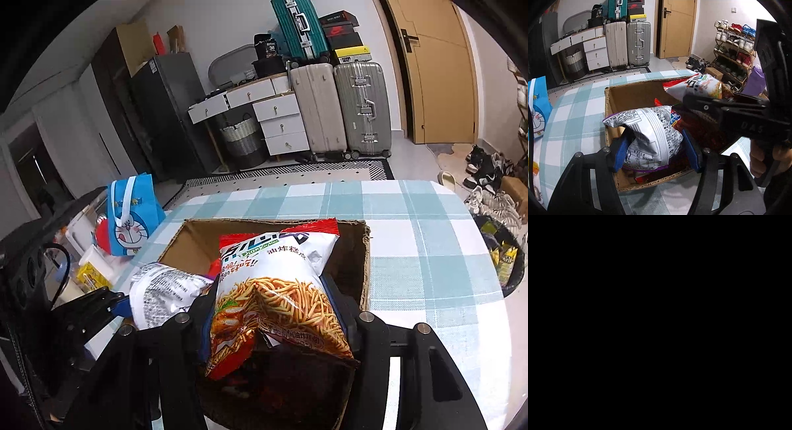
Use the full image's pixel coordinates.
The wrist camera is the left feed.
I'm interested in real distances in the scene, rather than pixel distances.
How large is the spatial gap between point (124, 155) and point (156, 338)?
3240 millimetres

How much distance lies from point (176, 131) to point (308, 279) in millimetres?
2124

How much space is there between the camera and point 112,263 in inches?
23.64

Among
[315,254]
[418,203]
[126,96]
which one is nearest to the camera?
[315,254]

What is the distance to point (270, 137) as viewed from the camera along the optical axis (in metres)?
1.57

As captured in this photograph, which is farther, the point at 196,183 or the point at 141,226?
the point at 196,183

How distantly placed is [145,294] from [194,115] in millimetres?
1876

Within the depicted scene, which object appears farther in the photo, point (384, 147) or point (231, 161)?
point (231, 161)

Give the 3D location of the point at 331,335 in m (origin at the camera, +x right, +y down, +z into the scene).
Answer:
(0.022, 0.040, 0.067)

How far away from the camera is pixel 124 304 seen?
0.15 metres

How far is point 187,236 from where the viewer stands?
0.23 metres

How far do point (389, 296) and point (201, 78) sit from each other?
2438 millimetres

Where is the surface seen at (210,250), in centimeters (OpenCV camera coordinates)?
(-8.1, 2.7, 25.0)

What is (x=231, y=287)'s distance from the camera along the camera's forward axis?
0.09 metres

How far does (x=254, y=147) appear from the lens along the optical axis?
1723 mm

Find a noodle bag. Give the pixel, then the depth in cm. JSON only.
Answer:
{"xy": [277, 294], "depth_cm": 7.8}

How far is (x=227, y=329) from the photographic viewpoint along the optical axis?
0.256ft

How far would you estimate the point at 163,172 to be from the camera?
2.22 m
